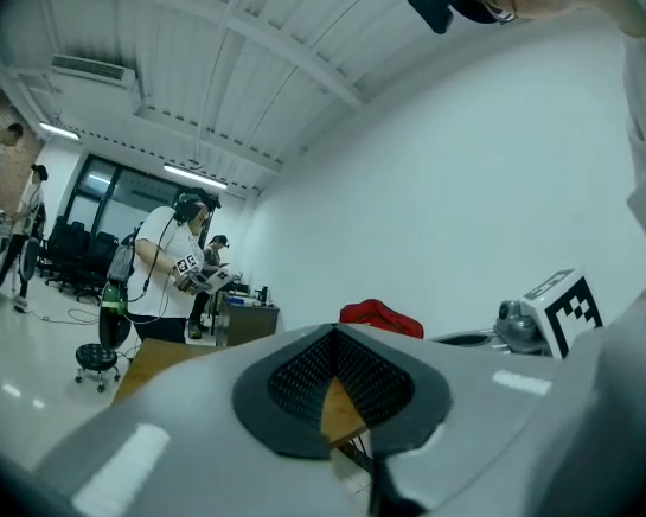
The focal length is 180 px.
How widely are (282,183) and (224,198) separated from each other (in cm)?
189.8

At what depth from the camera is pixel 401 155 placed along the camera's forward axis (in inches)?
37.61

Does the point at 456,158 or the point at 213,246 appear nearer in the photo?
the point at 456,158

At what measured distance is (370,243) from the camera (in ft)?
3.432

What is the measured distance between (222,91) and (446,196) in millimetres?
2425

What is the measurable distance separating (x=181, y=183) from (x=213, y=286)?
3.896m

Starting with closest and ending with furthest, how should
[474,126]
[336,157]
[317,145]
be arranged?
[474,126]
[336,157]
[317,145]

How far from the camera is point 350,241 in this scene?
1.182 meters

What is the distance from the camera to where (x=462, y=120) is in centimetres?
64.8

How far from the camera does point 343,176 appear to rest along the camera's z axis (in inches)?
54.33

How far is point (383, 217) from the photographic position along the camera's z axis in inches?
39.28

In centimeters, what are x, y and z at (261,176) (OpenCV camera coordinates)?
(-119.0, -156.1, 310.3)

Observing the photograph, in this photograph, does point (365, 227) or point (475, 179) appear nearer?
point (475, 179)

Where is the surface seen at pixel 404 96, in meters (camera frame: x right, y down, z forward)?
(0.631, -1.230, 0.979)

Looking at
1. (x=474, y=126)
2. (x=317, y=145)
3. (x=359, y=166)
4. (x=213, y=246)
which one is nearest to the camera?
(x=474, y=126)

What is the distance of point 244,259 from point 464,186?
322.9 centimetres

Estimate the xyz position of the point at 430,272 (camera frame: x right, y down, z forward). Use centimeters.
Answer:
(48.6, 6.9, 73.7)

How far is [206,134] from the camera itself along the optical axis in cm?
193.4

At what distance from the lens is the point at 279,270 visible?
75.23 inches

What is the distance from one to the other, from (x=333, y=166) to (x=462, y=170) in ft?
3.671

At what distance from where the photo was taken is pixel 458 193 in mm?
672

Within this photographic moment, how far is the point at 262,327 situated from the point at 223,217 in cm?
287.6

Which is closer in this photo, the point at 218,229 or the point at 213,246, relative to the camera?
the point at 213,246
